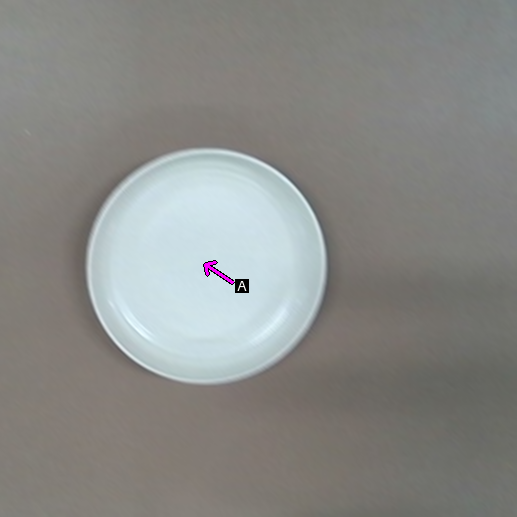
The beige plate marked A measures 8 inches across.
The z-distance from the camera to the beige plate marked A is 21 inches.
